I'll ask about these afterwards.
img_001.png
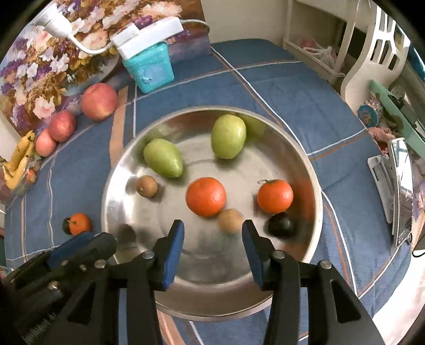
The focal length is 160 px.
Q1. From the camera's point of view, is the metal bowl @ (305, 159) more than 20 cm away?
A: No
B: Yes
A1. A

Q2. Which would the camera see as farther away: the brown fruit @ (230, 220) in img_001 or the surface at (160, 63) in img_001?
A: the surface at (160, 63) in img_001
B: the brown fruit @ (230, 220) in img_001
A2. A

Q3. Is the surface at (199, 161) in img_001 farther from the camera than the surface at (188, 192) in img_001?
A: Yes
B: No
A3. A

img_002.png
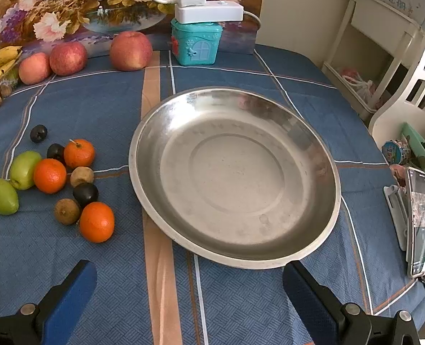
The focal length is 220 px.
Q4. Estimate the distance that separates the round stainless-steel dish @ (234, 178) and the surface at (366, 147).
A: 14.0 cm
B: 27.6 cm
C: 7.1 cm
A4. B

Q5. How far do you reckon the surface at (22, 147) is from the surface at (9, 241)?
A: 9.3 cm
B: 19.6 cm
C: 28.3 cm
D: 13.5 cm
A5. D

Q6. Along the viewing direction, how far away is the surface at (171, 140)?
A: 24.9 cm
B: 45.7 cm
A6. A

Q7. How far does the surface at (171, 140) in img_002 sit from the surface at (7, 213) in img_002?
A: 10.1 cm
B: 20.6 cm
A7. B

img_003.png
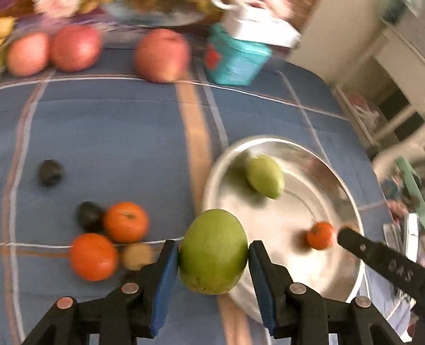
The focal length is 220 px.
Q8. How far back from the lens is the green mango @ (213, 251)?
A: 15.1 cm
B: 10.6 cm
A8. B

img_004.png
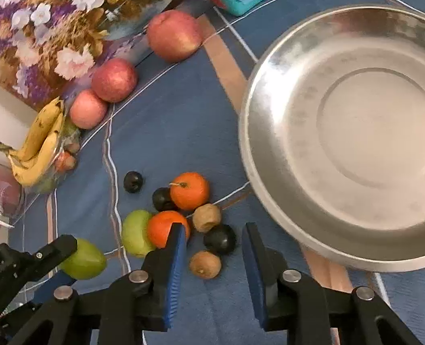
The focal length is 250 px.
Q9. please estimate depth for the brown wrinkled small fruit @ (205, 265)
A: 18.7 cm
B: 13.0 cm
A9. A

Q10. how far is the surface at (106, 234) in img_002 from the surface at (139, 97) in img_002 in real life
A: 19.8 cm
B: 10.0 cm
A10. A

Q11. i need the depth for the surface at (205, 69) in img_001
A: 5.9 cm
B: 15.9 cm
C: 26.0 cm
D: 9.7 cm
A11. C

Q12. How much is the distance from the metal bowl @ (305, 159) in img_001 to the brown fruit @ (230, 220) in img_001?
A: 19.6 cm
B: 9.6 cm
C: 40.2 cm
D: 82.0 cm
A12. B

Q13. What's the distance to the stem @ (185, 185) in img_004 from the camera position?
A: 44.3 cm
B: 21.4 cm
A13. B

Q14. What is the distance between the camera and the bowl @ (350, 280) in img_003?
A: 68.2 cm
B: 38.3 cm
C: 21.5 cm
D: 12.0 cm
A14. C

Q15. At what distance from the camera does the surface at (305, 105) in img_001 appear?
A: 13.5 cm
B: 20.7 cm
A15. B

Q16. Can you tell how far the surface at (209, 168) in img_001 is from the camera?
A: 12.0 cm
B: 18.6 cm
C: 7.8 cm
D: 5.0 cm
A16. B

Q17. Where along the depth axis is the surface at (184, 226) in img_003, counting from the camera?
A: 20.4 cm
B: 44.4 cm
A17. A

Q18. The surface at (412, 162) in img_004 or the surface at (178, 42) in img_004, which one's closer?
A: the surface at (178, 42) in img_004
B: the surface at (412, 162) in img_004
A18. B

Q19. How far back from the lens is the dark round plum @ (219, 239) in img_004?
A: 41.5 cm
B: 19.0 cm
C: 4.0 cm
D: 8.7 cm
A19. B

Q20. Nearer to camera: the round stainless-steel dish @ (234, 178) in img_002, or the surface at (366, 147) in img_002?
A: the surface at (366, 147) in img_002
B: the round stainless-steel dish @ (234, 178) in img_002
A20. B

